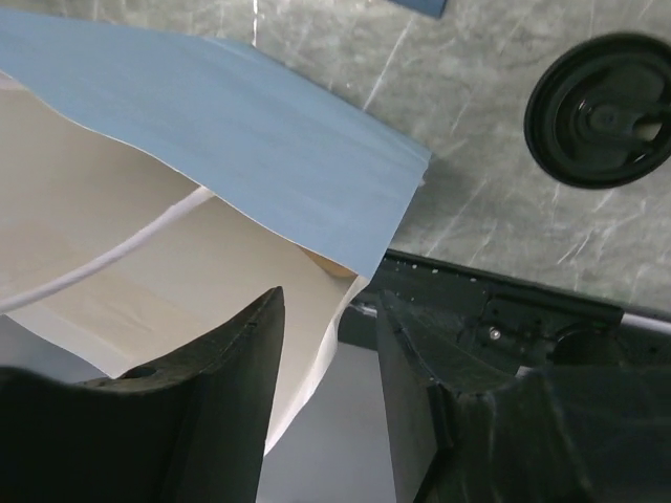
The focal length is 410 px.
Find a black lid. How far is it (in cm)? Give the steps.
Position in the image: (598, 117)
Endpoints: (597, 38), (597, 188)
Apparent size = 188 − 38 = 150 px
Real size ≈ 8.5 cm
Distance = focal length × real size ÷ apparent size = 410 × 8.5 ÷ 150 = 23.2 cm
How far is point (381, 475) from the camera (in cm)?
54.7
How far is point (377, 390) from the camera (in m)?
0.489
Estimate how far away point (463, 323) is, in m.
0.420
